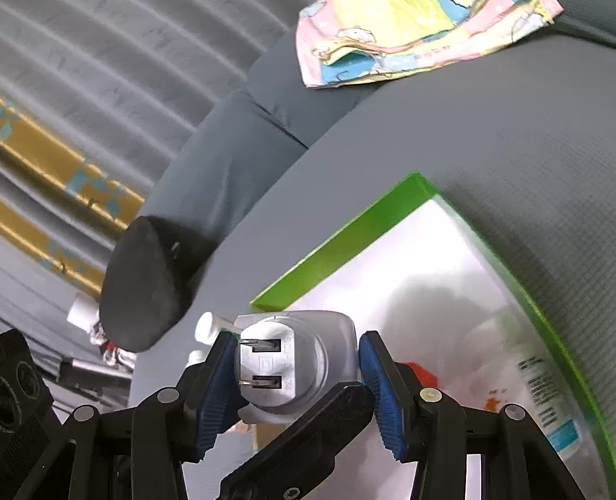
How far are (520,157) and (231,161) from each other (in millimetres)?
576

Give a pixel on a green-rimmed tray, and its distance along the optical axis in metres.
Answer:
[349, 230], 0.252 metres

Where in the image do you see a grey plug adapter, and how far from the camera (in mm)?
(295, 365), 92 mm

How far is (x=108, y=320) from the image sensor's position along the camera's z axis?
0.695 meters

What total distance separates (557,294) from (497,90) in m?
0.298

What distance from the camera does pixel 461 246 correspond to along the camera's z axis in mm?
228

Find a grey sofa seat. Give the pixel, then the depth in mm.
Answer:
(543, 161), 218 mm

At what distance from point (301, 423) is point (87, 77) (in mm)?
1270

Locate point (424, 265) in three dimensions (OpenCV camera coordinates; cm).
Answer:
(10.2, 1.3, 25.2)

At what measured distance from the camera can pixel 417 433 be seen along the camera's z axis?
6.3cm

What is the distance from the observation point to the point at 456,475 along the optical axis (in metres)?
0.044

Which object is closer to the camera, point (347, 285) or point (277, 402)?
point (277, 402)

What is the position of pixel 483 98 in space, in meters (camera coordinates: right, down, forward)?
(0.239, -0.207, 0.320)

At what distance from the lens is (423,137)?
36.8 cm

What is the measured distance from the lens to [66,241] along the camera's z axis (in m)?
1.009

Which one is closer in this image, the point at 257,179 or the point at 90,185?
the point at 257,179

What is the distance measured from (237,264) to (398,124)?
0.373 metres

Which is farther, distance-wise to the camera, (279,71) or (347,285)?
(279,71)

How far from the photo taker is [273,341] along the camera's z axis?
95 millimetres

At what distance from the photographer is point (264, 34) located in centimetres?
85.5
